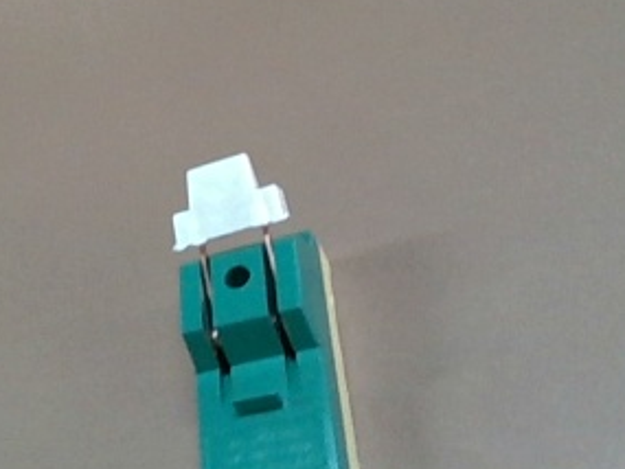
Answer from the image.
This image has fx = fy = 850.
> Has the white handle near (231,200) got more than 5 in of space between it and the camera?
yes
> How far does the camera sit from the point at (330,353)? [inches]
10.9 in
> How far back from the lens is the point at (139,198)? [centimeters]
37.0 cm
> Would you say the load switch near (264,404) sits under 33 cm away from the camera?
yes
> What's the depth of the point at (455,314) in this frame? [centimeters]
29.9 cm
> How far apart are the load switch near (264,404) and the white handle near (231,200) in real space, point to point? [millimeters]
67 mm
